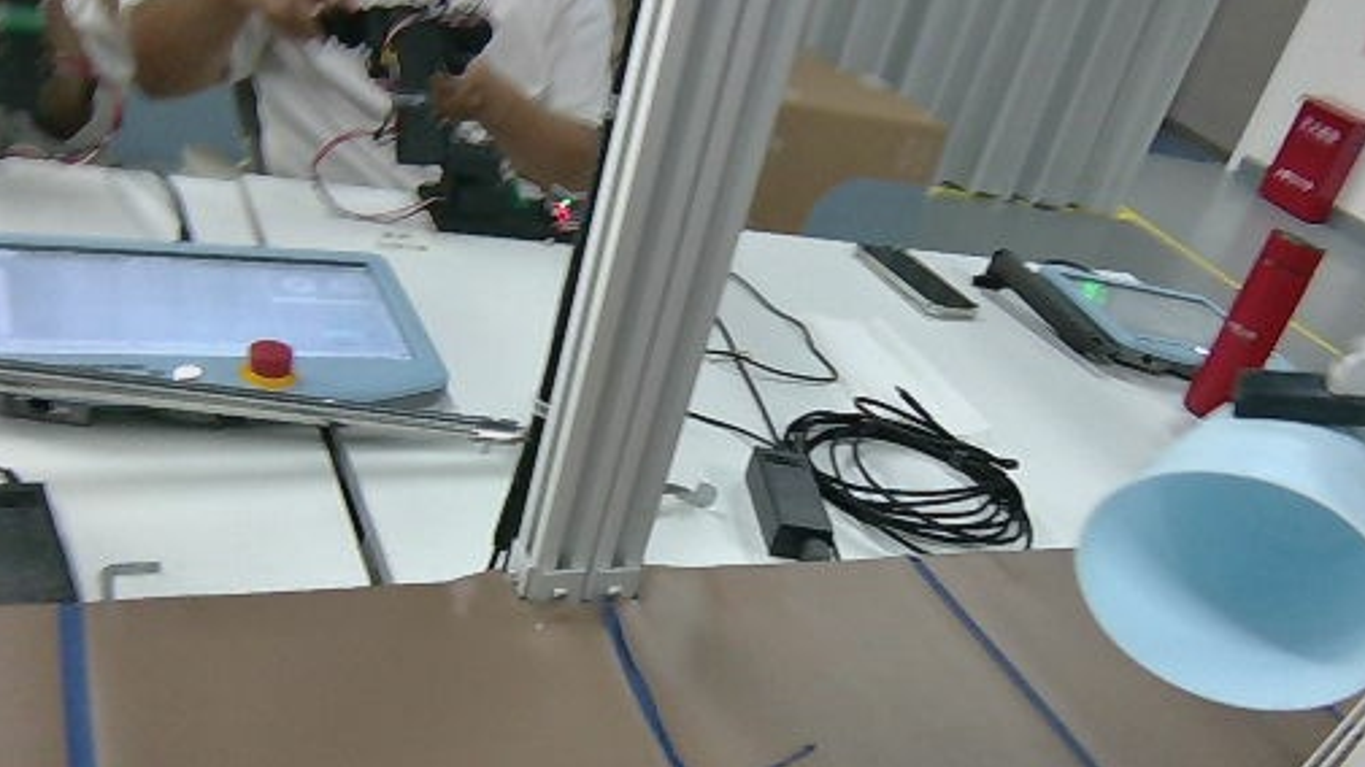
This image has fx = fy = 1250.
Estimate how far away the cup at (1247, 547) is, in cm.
37.6
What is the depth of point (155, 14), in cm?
138.6
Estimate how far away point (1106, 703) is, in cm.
76.5
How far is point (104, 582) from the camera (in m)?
0.683
